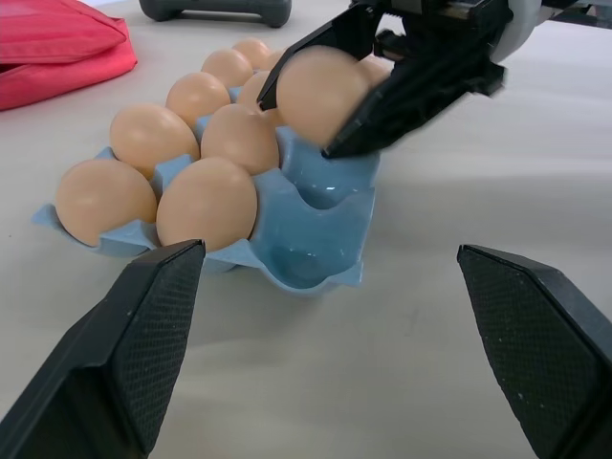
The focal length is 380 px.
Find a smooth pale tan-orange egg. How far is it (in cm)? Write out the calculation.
Position in the image: (102, 195)
Edge pixels: (59, 216), (146, 180)
Size in the image = √((146 - 59)² + (216 - 180)²) = 94 px
True size ≈ 3.6 cm
Distance = focal length · true size / size in the image = 380 · 3.6 / 94 = 14.6 cm
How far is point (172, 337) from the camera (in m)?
0.079
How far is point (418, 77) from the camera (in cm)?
14.7
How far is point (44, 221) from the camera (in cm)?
15.1
